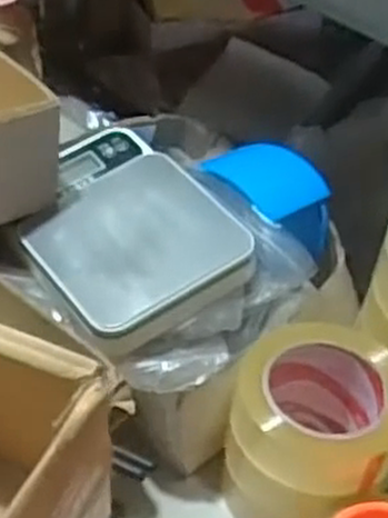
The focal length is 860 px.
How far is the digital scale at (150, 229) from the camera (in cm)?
68.2
